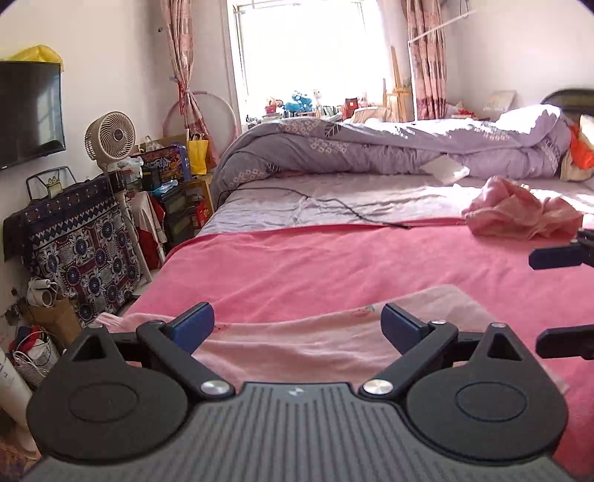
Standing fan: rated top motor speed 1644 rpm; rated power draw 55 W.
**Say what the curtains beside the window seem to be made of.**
They seem to be made of fabric.

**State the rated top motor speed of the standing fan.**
The standing fan's rated top motor speed is 1644 rpm.

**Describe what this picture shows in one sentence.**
A bedroom with a large bed covered in pink and lilac bedding, a fan and a wall-mounted screen on the left, and a bright window behind, seen past a black gripper with blue-tinted pads.

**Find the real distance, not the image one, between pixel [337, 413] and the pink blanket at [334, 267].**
355 millimeters

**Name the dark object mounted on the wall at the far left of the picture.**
A flat-screen TV

